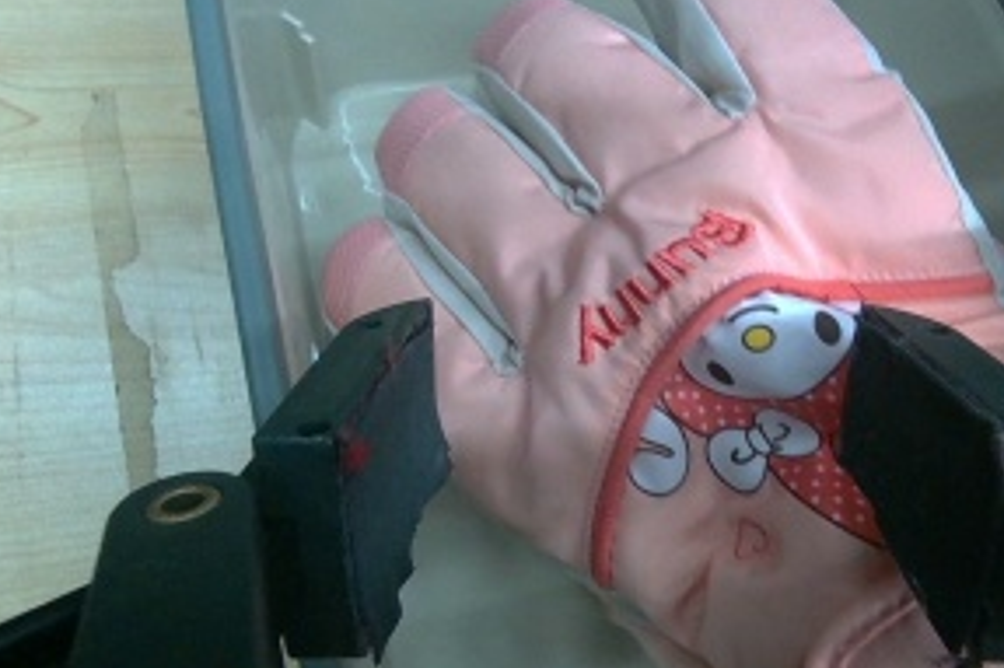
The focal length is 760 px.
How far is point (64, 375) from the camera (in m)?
0.180
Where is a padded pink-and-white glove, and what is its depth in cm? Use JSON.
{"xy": [683, 190], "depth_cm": 10.2}
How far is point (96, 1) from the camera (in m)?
0.217
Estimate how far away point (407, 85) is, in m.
0.227
